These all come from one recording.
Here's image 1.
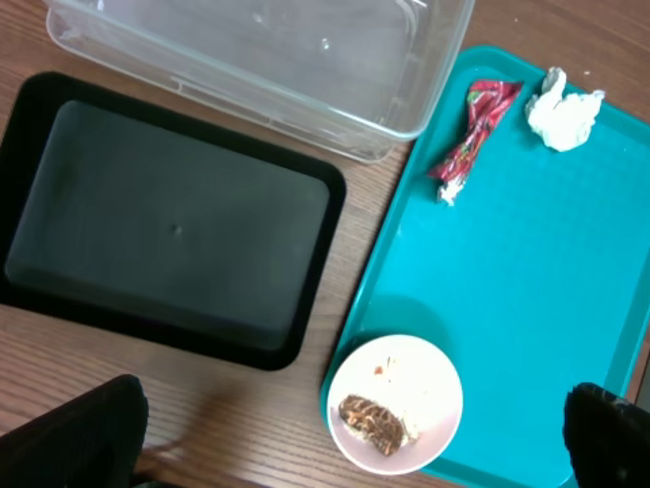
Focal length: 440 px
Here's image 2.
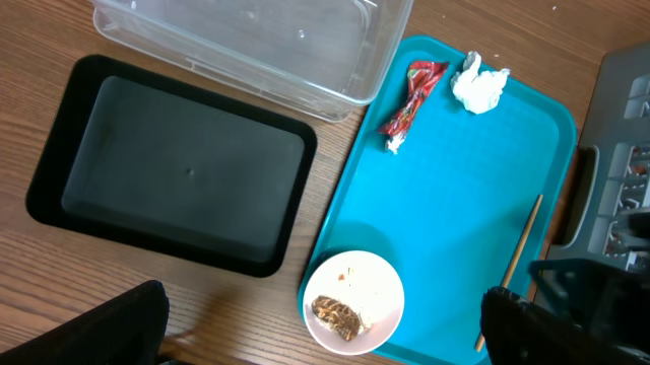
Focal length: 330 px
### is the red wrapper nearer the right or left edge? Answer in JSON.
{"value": "right"}

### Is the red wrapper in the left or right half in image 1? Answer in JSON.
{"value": "right"}

